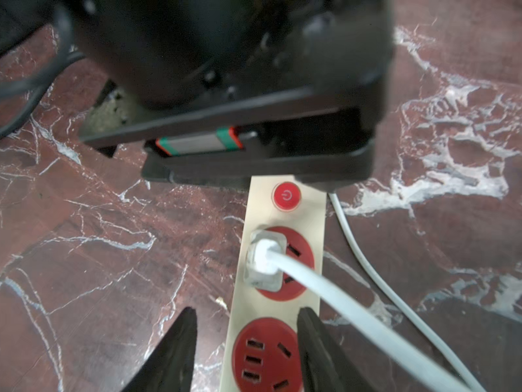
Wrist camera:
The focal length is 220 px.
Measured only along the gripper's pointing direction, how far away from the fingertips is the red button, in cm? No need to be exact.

6 centimeters

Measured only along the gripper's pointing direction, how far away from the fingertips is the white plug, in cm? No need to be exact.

2 centimeters

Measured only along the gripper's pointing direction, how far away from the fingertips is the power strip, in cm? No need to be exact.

5 centimeters

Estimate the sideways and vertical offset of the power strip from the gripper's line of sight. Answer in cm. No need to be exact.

right by 2 centimeters and up by 2 centimeters

